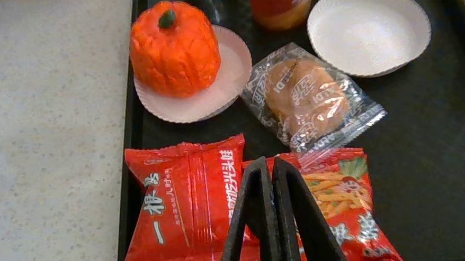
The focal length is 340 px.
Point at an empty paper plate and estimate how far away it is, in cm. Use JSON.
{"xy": [368, 29], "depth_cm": 30.4}
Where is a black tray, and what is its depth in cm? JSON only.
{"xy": [458, 173], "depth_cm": 24.6}
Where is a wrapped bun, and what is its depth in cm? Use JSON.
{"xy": [306, 96], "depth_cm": 25.3}
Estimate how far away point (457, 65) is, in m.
0.283
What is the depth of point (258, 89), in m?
0.272
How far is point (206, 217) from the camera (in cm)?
23.0
